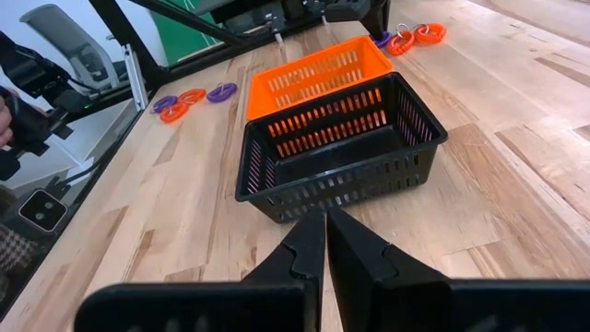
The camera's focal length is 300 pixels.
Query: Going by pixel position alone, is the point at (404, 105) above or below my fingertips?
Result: Above.
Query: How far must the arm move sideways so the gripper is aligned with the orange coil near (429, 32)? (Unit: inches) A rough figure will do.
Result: 7 inches to the right.
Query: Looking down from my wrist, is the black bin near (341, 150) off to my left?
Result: No.
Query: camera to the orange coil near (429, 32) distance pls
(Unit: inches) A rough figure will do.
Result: Approx. 17 inches.
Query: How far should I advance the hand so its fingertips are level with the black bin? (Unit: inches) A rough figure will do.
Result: Approx. 8 inches.
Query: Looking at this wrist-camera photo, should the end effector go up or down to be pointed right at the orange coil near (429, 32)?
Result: Up.
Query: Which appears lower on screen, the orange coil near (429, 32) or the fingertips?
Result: The fingertips.
